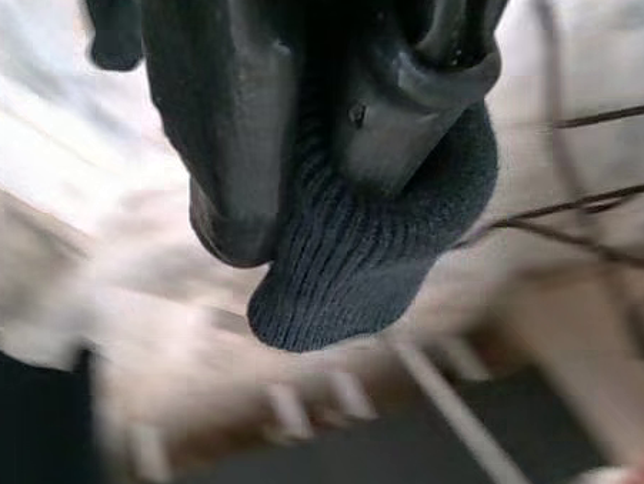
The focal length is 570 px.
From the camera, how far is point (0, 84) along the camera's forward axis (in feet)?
2.53

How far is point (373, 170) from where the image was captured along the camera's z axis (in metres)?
0.07

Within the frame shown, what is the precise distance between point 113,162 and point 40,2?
0.26 m

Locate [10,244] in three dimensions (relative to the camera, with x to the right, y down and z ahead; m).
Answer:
(-0.530, 0.004, 0.927)

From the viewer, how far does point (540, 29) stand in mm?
1113

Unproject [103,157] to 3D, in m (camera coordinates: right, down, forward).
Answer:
(-0.353, -0.136, 0.903)

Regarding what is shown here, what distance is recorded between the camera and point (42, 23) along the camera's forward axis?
2.444 feet

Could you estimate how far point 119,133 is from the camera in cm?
89.0

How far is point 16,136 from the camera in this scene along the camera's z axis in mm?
821

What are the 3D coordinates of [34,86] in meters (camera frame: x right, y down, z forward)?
(-0.407, -0.221, 0.791)

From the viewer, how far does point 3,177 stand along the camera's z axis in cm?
85.0

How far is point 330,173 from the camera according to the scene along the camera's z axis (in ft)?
0.23

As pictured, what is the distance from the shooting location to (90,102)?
84.0 cm
